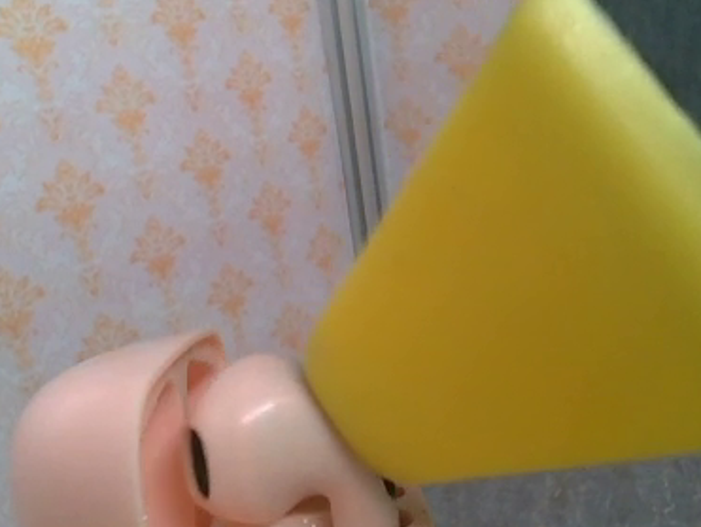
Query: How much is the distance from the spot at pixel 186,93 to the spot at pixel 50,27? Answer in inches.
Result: approximately 5.2 inches
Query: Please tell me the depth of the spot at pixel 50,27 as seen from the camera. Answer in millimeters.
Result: approximately 549 millimeters
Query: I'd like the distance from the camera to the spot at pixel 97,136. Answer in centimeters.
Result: approximately 58.4 centimeters
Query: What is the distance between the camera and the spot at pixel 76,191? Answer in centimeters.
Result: approximately 56.9 centimeters
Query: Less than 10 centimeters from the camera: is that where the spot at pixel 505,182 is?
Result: yes
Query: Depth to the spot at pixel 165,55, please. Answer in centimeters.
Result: approximately 63.4 centimeters
